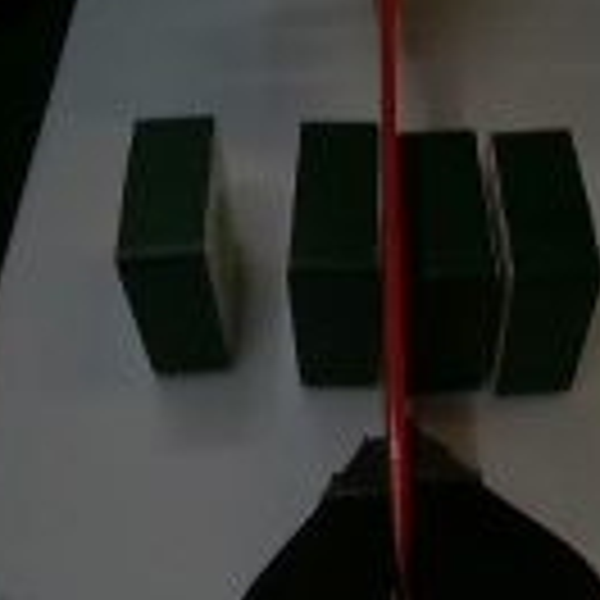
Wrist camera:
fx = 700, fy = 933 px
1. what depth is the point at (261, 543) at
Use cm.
15.5
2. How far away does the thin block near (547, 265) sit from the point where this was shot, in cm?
14.0
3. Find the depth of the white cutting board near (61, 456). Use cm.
17.3
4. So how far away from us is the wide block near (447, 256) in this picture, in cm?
14.4
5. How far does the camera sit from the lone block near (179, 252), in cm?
15.2
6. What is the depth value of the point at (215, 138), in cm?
16.8
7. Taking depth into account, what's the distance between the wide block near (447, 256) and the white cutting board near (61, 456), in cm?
9.9
